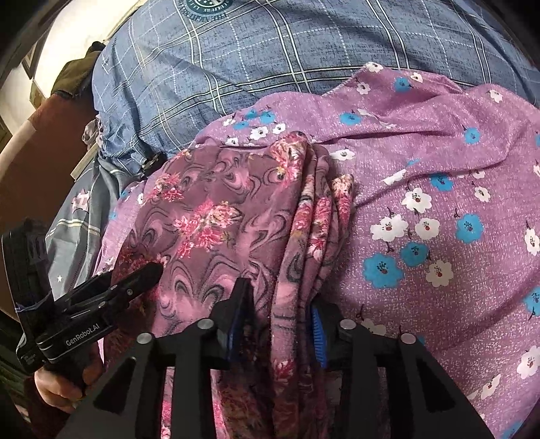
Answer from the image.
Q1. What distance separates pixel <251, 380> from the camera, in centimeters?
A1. That's 8.0 centimeters.

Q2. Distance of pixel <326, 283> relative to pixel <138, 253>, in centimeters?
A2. About 16.3 centimeters, straight-line.

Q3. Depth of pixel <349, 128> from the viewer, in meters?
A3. Somewhere near 0.185 meters.

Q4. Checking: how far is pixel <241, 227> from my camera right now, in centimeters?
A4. 13.7 centimeters from the camera.

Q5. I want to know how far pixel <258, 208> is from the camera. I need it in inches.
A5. Looks like 5.6 inches.

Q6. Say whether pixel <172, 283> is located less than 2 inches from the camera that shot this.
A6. no

